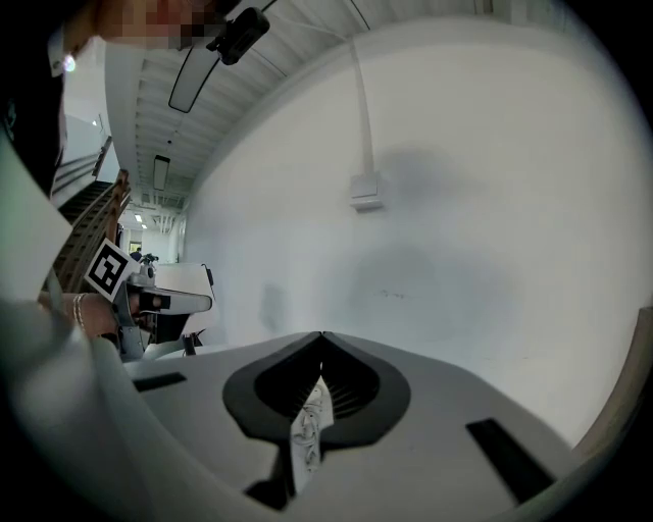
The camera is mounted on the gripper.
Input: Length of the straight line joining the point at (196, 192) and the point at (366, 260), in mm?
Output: 2931
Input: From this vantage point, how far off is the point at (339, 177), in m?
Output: 0.469
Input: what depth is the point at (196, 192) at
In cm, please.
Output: 195.2
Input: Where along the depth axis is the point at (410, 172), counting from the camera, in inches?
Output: 13.6
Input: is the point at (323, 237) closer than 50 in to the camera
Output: Yes
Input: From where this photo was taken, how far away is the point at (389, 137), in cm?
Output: 37.2
